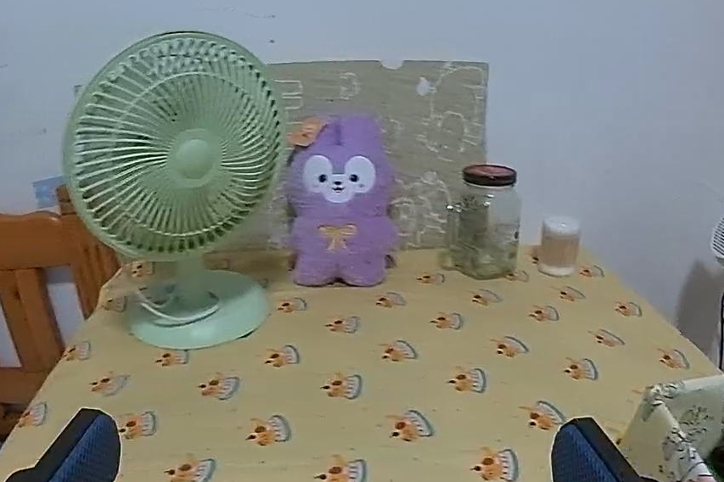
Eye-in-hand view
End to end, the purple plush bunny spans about 22.1 cm.
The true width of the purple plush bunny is 12.3 cm.
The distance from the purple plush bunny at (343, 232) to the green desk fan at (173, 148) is 27.5 cm.
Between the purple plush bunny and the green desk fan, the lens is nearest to the green desk fan.
